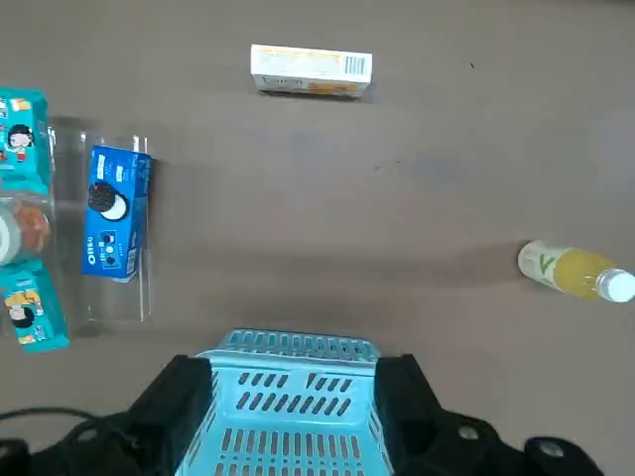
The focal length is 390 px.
length (the blue Oreo box at pixel (117, 171)): 17.4 centimetres
